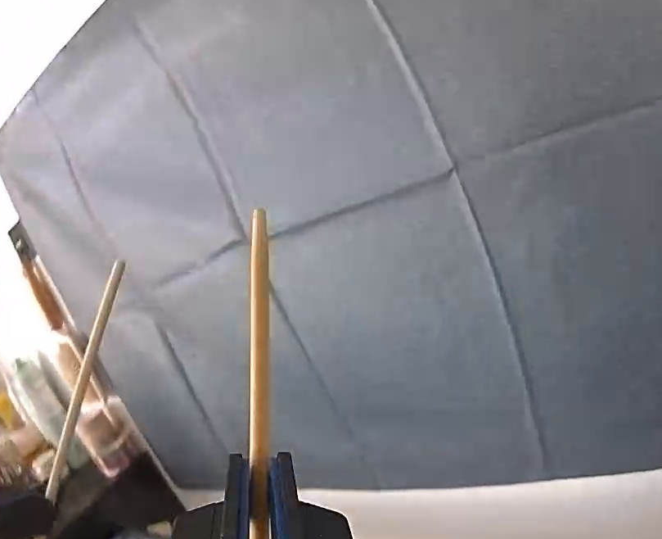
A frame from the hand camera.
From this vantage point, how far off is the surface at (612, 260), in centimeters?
Looks like 33.7 centimeters.
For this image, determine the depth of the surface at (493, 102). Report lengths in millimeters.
It's about 339 millimeters away.
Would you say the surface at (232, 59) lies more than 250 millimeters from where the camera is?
yes
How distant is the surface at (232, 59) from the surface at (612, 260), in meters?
0.347 meters or so.
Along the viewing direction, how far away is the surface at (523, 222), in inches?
About 14.2 inches from the camera.
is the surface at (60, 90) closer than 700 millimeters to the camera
yes
